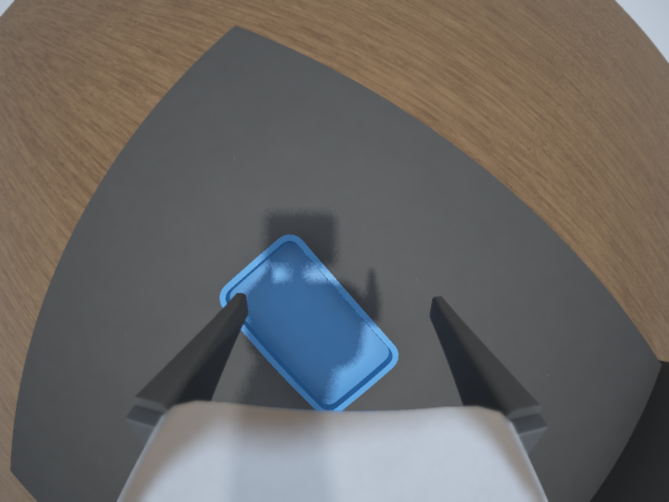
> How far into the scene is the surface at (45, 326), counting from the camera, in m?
About 0.330 meters
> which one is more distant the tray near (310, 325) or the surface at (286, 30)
The surface at (286, 30)
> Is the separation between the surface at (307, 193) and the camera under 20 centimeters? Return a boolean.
False
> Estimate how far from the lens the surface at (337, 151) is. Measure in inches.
About 15.2 inches
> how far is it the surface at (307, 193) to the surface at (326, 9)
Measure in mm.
About 1295 millimeters
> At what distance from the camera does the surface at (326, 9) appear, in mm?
About 1112 millimeters
